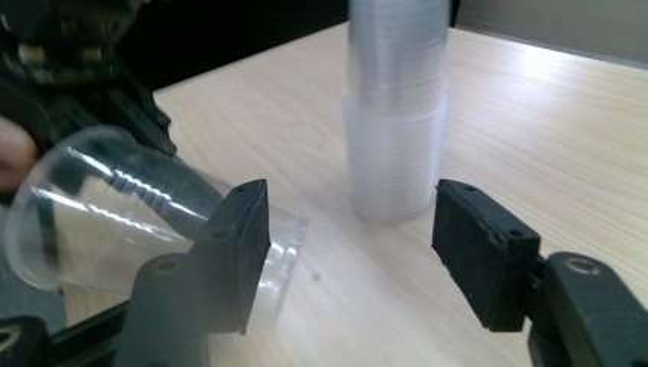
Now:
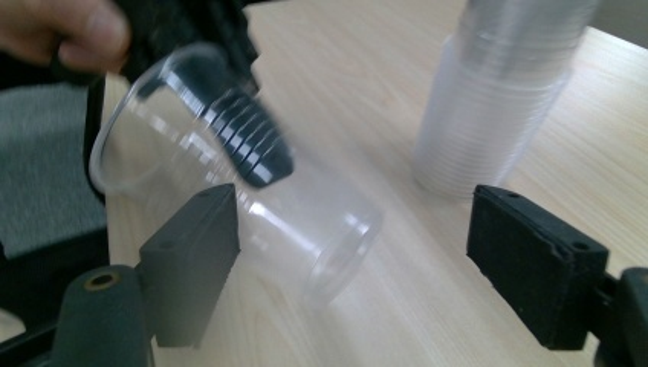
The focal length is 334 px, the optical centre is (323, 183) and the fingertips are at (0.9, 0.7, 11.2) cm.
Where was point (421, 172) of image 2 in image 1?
[359, 205]
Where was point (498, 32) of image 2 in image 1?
[379, 80]
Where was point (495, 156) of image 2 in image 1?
[417, 177]
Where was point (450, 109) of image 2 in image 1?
[364, 147]
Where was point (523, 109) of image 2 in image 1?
[423, 134]
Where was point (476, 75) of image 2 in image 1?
[374, 116]
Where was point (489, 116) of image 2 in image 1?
[397, 147]
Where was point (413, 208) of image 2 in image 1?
[356, 240]
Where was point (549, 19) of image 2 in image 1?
[412, 61]
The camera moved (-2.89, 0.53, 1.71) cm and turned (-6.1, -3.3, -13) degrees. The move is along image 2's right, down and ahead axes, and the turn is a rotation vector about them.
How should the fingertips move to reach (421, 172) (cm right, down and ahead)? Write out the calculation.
Match in image 1: (359, 205)
Lens distortion: small
With the camera's turn undone = (359, 205) rotated by (6.1, 3.3, 13) degrees = (376, 179)
Parallax in x = 376 − 421 = -45 px
Pixels from centre = 376 − 323 = 53 px
Depth = (focal length × move right − pixels from centre × move ahead) ÷ parallax = (334 × (-2.89) − 53 × 1.71) ÷ (-45) = (-965.26 − 90.63) ÷ (-45) = -1055.89 ÷ (-45) = 23.5 cm
Right of the camera = (x − centre x) × depth ÷ focal length = (421 − 323) × 23.5 ÷ 334 = 6.9 cm
Down from the camera = (y − centre y) × depth ÷ focal length = (172 − 183) × 23.5 ÷ 334 = -0.8 cm
Offset = (right, down, depth) − fingertips = (6.9, -0.8, 23.5) − (0.9, 0.7, 11.2) = (6.0, -1.5, 12.3) cm
Would the fingertips close on that exact spot? no
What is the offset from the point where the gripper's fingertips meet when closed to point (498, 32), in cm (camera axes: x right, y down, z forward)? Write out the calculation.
Match in image 1: (379, 80)
Lens distortion: small
With the camera's turn undone = (379, 80) rotated by (6.1, 3.3, 13) degrees = (429, 57)
Parallax in x = 429 − 498 = -69 px
Pixels from centre = 429 − 323 = 106 px
Depth = (focal length × move right − pixels from centre × move ahead) ÷ parallax = (334 × (-2.89) − 106 × 1.71) ÷ (-69) = (-965.26 − 181.26) ÷ (-69) = -1146.52 ÷ (-69) = 16.6 cm
Right of the camera ≈ 8.8 cm
Down from the camera ≈ -7.6 cm
Offset = (right, down, depth) − fingertips = (8.8, -7.6, 16.6) − (0.9, 0.7, 11.2) = (7.9, -8.3, 5.4) cm
Would the fingertips close on that exact spot? no
